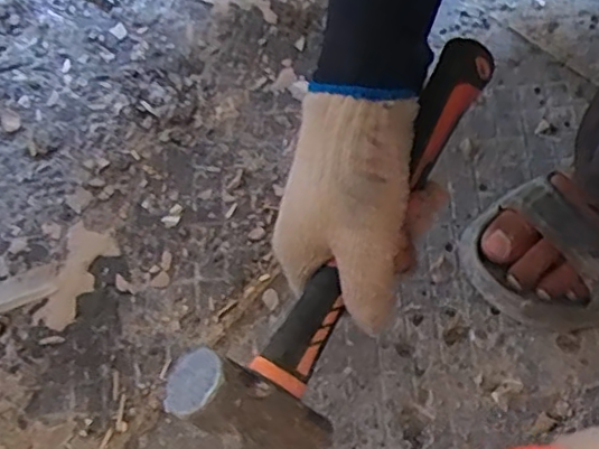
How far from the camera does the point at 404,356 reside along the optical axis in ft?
1.54

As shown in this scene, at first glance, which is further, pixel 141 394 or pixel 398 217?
pixel 141 394

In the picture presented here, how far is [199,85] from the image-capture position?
548 mm

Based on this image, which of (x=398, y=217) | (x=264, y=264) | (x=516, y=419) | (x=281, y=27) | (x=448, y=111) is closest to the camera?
(x=398, y=217)

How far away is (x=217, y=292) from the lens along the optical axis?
48.9 cm

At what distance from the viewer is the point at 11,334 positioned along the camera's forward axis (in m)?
0.49

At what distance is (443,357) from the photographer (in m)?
0.47

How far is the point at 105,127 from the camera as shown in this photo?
543 mm

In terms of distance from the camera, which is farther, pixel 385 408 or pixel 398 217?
pixel 385 408

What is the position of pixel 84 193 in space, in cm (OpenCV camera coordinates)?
(-16.6, -2.3, 52.4)

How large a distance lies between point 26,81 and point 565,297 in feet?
1.48

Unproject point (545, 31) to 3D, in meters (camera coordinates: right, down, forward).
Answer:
(0.208, -0.162, 0.554)

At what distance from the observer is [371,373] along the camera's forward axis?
1.531 feet

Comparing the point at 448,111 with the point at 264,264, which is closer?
the point at 448,111

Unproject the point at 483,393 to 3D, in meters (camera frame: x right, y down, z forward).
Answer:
(0.131, 0.121, 0.455)

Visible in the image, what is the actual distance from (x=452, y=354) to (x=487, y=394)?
0.04 m

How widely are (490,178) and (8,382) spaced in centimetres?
39.0

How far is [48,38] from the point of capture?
1.874 ft

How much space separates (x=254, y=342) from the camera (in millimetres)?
481

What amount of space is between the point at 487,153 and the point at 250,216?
194 millimetres

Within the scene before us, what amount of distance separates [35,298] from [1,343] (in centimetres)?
4.0

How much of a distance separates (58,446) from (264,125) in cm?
28.2

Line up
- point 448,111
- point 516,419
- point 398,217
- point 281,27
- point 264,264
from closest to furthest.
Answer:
point 398,217
point 448,111
point 516,419
point 264,264
point 281,27
